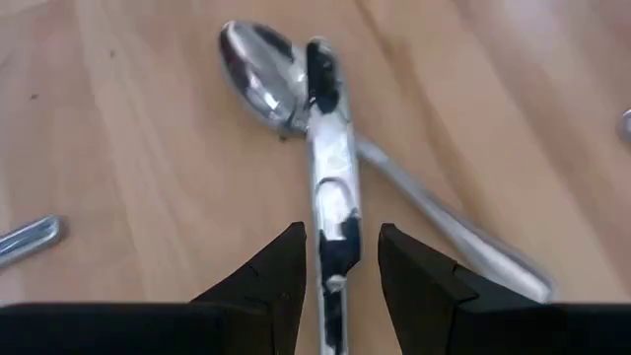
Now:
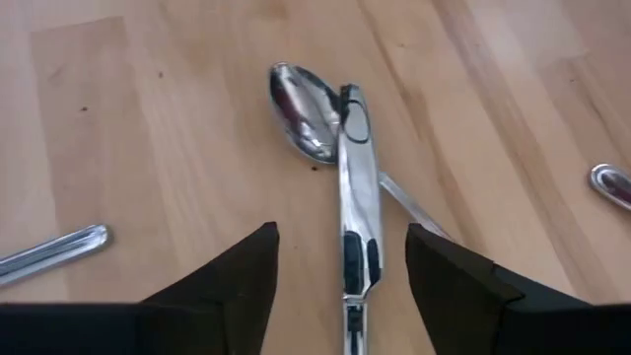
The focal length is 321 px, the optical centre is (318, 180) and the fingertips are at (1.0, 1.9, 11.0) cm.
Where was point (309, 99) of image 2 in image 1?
[266, 59]
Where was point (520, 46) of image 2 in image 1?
out of view
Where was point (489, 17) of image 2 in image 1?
out of view
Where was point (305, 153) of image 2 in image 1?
[269, 123]
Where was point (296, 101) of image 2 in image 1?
[251, 62]
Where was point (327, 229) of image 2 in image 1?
[297, 205]
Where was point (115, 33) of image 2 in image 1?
[64, 13]
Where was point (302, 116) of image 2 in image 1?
[260, 80]
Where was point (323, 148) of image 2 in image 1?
[290, 116]
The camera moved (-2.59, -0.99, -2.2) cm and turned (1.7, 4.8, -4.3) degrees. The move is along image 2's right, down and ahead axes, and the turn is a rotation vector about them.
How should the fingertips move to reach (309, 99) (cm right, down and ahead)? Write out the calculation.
In image 1: (266, 59)
Lens distortion: small
Without the rotation = (266, 59) rotated by (-1.7, -4.8, 4.3) degrees = (248, 63)
Shift in x = 248 - 309 = -61 px
Pixels from centre = 248 - 318 = -70 px
Depth = (focal length × move right - pixels from centre × move ahead) / shift = (321 × (-2.59) - (-70) × (-2.2)) / (-61) = (-831.39 - 154) / (-61) = -985.39 / (-61) = 16.2 cm
Right of the camera = (x - centre x) × depth / focal length = (309 - 318) × 16.2 / 321 = -0.5 cm
Down from the camera = (y - centre y) × depth / focal length = (99 - 180) × 16.2 / 321 = -4.1 cm
Offset = (right, down, depth) - fingertips = (-0.5, -4.1, 16.2) - (1.0, 1.9, 11.0) = (-1.5, -6.0, 5.2) cm
If I closed now, would that point be between the fingertips? no
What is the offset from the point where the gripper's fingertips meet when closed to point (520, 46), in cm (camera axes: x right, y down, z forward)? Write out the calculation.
In image 1: out of view, so can't triangulate
Estimated depth ≈ 20.9 cm
Right of the camera ≈ 13.4 cm
Down from the camera ≈ -8.8 cm
Offset = (right, down, depth) - fingertips = (13.4, -8.8, 20.9) - (1.0, 1.9, 11.0) = (12.4, -10.7, 9.9) cm
If I closed now, would that point be between the fingertips? no
